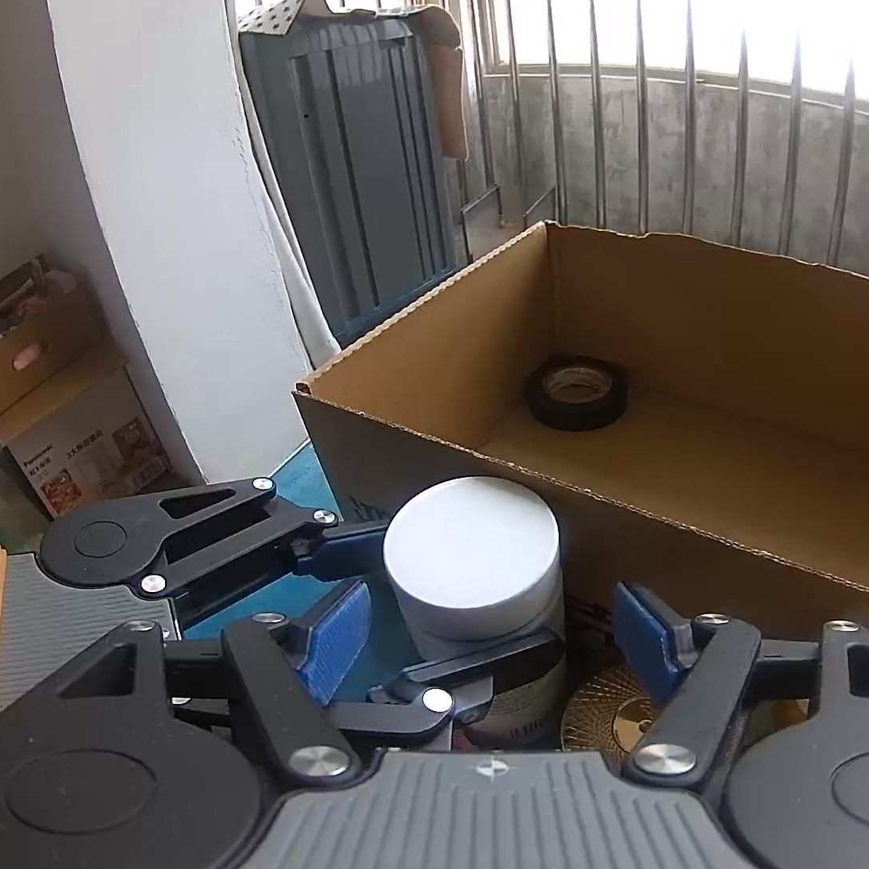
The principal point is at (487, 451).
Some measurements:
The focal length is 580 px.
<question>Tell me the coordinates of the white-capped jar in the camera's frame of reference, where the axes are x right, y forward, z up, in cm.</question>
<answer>(-0.5, 14.4, -2.4)</answer>
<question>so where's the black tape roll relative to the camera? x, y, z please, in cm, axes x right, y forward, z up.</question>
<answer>(5.5, 38.2, 3.9)</answer>
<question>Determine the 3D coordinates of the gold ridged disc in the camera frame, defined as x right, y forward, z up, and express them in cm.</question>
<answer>(4.1, 18.4, -8.9)</answer>
